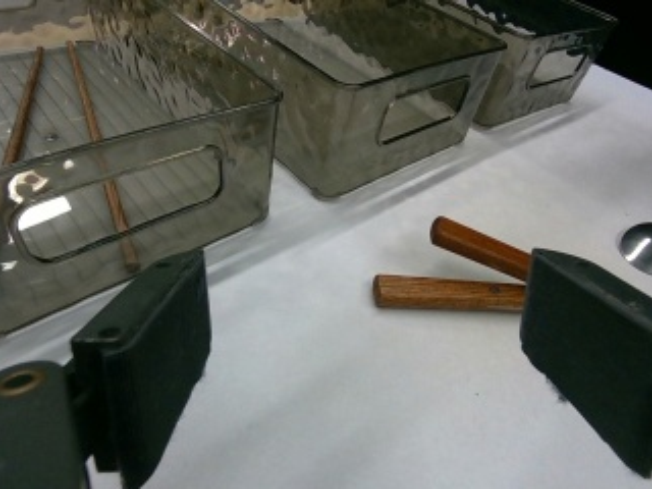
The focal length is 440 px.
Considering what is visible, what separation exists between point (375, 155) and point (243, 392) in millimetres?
160

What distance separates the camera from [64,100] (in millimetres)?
303

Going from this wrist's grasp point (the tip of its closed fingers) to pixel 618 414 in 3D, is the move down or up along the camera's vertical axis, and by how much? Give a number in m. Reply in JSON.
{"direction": "down", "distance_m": 0.020}

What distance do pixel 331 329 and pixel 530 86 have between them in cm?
28.1

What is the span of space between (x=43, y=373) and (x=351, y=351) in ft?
0.493

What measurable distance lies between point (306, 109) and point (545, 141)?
23.4 centimetres

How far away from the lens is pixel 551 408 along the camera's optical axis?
195 mm

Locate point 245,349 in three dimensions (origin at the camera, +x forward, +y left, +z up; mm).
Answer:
(195, 35, -46)

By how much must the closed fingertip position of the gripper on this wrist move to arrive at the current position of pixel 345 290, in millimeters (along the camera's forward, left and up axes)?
(113, 1, -16)

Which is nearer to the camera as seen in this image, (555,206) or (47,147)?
(47,147)

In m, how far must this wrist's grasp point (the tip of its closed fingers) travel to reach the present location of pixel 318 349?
0.097

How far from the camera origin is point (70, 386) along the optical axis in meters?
0.066

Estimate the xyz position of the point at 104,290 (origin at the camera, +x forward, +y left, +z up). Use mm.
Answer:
(201, 100, -21)

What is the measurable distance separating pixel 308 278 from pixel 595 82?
43.9 cm

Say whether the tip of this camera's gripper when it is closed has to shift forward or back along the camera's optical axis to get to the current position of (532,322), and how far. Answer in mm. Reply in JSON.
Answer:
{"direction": "back", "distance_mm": 21}

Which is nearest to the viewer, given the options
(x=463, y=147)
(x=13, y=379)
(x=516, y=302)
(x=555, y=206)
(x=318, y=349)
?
(x=13, y=379)

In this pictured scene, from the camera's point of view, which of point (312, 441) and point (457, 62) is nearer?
point (312, 441)

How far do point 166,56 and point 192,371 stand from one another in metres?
0.245

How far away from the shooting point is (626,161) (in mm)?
367

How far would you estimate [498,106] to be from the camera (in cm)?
35.1

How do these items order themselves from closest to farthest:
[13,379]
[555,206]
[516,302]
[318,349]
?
1. [13,379]
2. [318,349]
3. [516,302]
4. [555,206]

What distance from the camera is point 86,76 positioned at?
0.329 m

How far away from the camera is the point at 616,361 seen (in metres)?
0.071

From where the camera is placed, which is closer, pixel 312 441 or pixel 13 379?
pixel 13 379

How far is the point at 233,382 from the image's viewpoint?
7.24 inches

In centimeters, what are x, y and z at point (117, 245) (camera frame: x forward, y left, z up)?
(19.0, 8.9, 0.0)

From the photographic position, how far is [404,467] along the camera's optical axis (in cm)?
16.9
